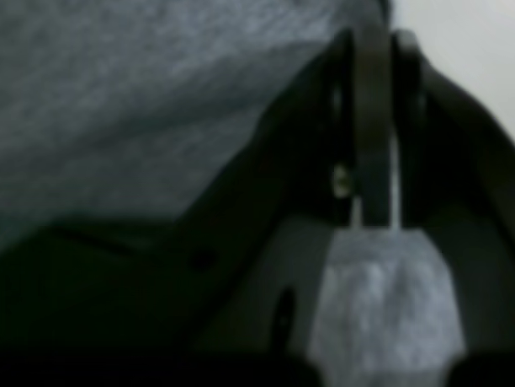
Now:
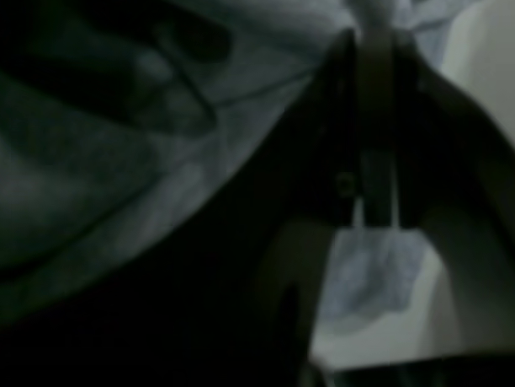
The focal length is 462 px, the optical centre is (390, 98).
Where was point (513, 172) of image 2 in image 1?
on the gripper
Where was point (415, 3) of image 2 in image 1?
out of view
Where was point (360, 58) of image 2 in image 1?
on the gripper
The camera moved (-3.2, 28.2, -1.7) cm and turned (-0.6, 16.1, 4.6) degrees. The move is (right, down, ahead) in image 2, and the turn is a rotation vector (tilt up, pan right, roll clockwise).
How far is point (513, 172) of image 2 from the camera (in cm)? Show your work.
In image 1: it moves with the camera, so can't triangulate
Depth ≈ 7.1 cm
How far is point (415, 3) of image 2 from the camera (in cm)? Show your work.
In image 1: out of view, so can't triangulate
Depth ≈ 18.5 cm
